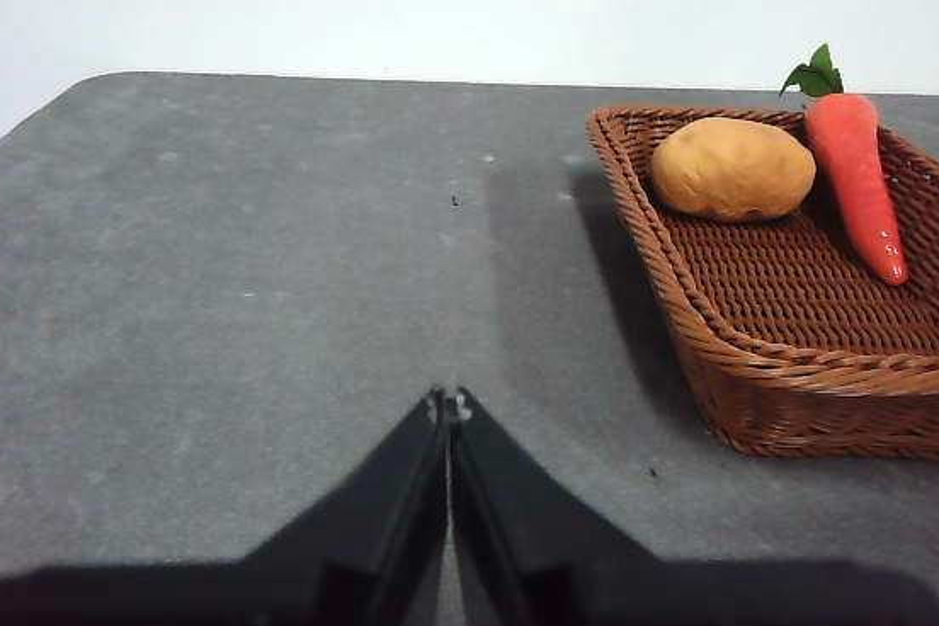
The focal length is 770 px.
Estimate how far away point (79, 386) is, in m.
0.335
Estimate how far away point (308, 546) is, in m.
0.081
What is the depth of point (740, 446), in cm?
31.4
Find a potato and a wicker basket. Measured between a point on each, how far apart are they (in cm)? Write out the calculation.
Potato: pixel (728, 170), depth ≈ 44.6 cm
Wicker basket: pixel (812, 358), depth ≈ 26.6 cm
Difference across the image ≈ 9.2 cm
Depth difference = 44.6 − 26.6 = 18.0 cm
Total distance = √(difference across the image² + depth difference²) = √(9.2² + 18.0²) = 20.2 cm
